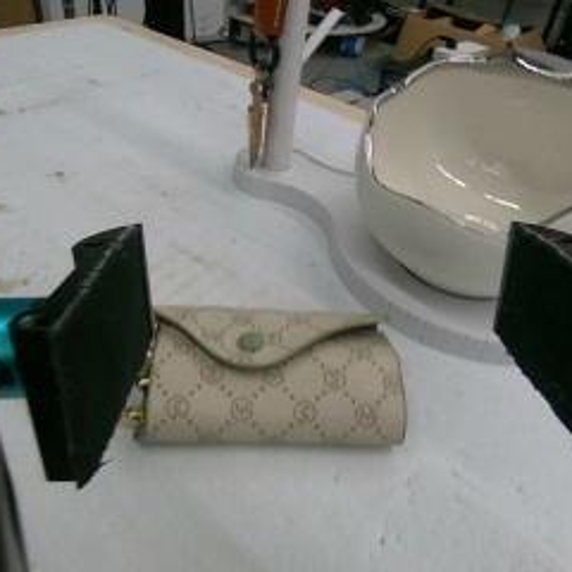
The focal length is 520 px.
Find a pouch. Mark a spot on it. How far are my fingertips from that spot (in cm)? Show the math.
Where the fingertips would meet: pixel (323, 315), depth: about 11.2 cm
Pouch: pixel (275, 380), depth: about 20.2 cm
Ahead = object depth - fingertip depth = 20.2 - 11.2 = 9.0 cm
Right of the fingertips: about -1.2 cm
Down from the fingertips: about 3.0 cm
Straight-line distance = sqrt(ahead^2 + right^2 + down^2) = sqrt(9.0^2 + (-1.2)^2 + 3.0^2) = 9.6 cm
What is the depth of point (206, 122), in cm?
43.7
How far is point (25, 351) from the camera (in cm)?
7.1
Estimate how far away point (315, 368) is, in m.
0.21
